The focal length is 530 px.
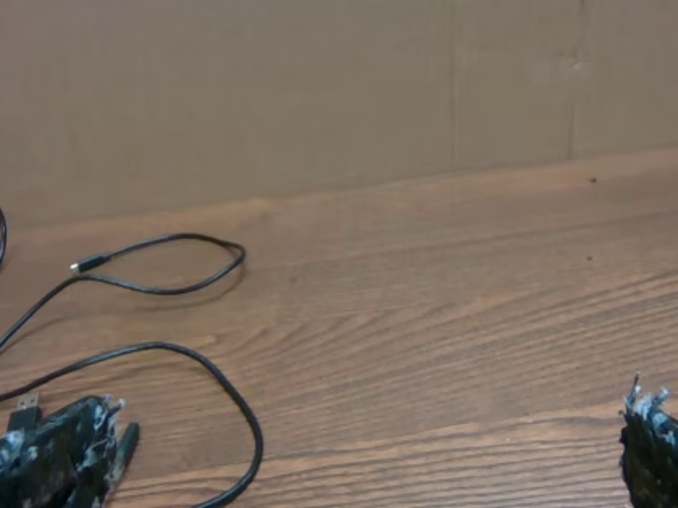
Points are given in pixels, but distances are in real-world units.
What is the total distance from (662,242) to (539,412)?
23.9cm

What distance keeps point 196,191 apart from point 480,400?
16.80 inches

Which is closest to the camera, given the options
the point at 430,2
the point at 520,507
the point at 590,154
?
the point at 520,507

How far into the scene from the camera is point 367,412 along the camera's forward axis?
1.060 feet

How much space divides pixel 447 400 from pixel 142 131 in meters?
0.446

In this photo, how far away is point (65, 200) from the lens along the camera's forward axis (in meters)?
0.618

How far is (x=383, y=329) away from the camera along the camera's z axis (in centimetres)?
38.8

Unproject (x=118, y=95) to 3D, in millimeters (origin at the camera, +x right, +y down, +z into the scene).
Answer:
(-232, -167, 566)

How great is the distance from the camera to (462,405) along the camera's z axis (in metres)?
0.316

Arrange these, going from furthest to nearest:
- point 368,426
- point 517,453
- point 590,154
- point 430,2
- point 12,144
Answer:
point 590,154 → point 12,144 → point 430,2 → point 368,426 → point 517,453

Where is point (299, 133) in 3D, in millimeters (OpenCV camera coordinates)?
(-44, -137, 595)

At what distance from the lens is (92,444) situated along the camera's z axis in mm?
90

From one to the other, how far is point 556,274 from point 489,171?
227 millimetres

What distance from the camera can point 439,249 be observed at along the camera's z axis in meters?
0.475

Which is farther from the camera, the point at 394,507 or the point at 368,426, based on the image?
the point at 368,426

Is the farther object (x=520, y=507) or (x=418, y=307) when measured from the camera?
(x=418, y=307)

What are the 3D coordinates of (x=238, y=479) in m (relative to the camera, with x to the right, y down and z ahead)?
(-0.055, 0.124, 0.294)

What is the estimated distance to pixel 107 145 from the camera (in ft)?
1.936

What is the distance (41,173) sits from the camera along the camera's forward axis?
0.602 metres

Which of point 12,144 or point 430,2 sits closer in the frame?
point 430,2

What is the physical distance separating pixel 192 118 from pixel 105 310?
9.27 inches

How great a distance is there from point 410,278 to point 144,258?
0.870 feet

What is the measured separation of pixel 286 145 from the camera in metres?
0.600
